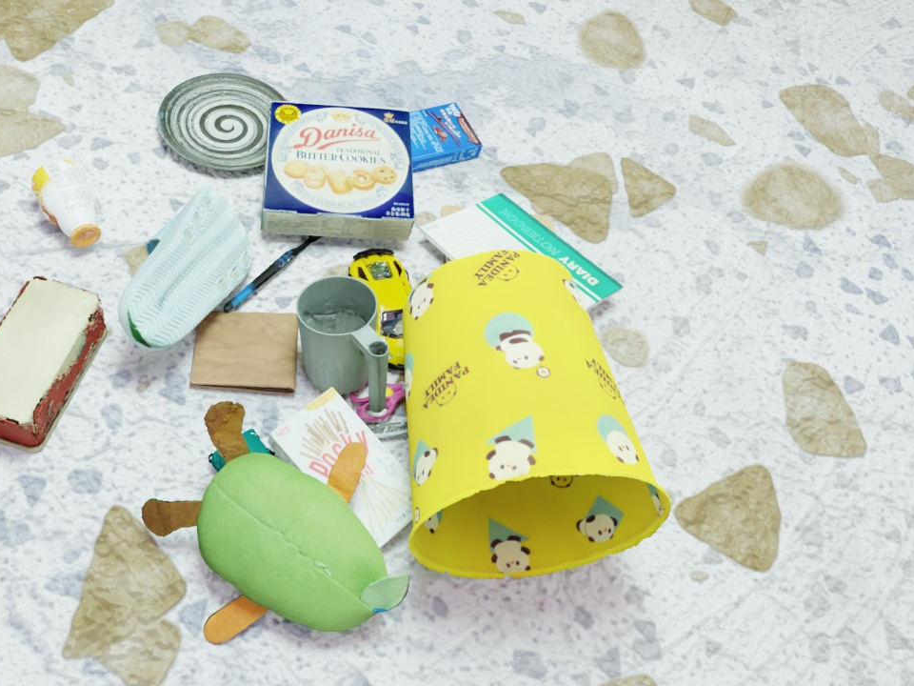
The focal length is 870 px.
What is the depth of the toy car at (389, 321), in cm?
100.2
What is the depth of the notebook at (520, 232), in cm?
105.7
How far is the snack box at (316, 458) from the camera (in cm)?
87.9
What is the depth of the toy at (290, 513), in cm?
81.0
